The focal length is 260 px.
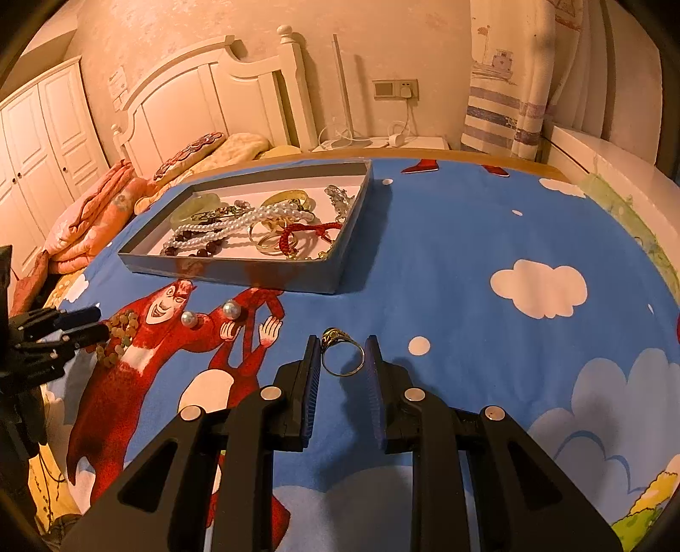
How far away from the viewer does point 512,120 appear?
481mm

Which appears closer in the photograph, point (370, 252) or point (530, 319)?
point (530, 319)

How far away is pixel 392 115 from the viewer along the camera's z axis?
2.877 feet

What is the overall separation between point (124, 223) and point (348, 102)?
3.722 ft

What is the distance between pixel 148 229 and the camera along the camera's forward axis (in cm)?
28.9

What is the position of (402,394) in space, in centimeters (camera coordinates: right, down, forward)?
(2.0, 3.7, 7.8)

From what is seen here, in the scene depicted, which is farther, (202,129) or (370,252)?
(202,129)

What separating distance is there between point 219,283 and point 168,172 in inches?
37.77

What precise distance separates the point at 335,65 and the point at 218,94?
0.575 metres

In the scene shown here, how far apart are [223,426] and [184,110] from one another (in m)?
1.539

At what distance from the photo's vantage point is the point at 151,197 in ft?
2.921

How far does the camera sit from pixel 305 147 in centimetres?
103.2

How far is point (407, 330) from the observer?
0.154 meters

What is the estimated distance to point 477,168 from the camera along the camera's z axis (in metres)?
0.297

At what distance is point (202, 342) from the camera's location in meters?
0.171

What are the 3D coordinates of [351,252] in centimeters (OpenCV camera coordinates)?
(0.7, -2.3, 21.2)

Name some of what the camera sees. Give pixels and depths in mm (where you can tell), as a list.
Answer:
- gold ring [342, 353]
- orange blanket [93, 212]
- grey tray [238, 271]: 191 mm
- white headboard [213, 106]: 952 mm
- red cord bracelet [312, 234]

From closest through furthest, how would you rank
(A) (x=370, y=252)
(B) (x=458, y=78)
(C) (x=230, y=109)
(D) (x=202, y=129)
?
(A) (x=370, y=252) → (B) (x=458, y=78) → (C) (x=230, y=109) → (D) (x=202, y=129)
